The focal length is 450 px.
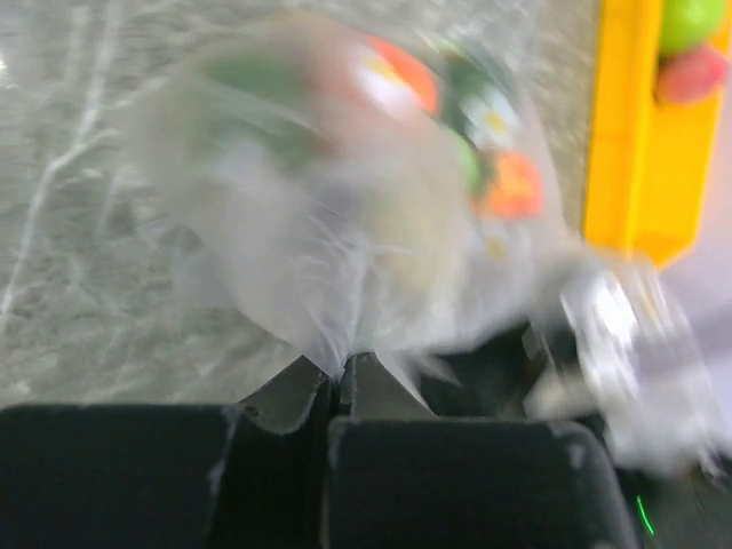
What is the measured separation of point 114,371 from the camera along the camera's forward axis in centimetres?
25.9

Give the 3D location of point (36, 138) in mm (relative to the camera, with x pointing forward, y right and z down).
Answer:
(212, -157, -66)

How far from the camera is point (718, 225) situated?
66.7 cm

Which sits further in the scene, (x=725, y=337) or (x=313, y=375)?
(x=725, y=337)

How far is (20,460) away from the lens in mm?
31

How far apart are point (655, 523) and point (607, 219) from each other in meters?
0.419

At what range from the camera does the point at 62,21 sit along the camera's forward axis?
0.208m

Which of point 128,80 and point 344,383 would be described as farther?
point 128,80

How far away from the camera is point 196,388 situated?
0.293 meters

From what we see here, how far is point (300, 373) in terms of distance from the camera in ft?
0.319

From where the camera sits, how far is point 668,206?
673mm

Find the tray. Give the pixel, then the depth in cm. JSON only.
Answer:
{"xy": [625, 137], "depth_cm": 48.8}

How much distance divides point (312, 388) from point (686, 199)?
0.758 metres

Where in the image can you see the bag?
[333, 230]

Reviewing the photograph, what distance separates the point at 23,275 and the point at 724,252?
842mm

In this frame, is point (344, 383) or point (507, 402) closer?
point (344, 383)

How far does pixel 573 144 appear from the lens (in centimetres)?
50.8

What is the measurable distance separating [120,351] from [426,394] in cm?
18.6

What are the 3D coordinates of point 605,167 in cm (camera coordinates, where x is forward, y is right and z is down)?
(51.7, 28.1, -12.8)
